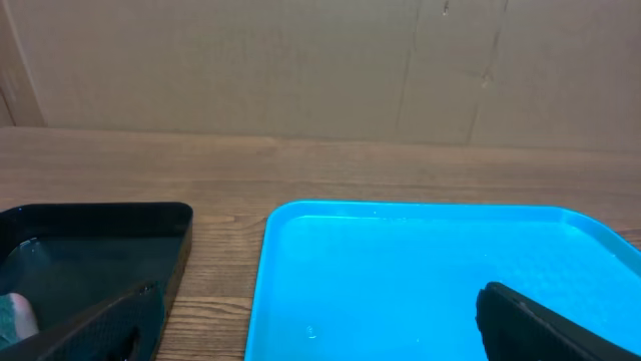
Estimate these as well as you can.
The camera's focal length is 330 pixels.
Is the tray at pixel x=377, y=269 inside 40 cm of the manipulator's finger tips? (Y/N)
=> Y
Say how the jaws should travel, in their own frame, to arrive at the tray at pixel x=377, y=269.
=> right by 5.7 cm, then down by 15.5 cm, then forward by 18.9 cm
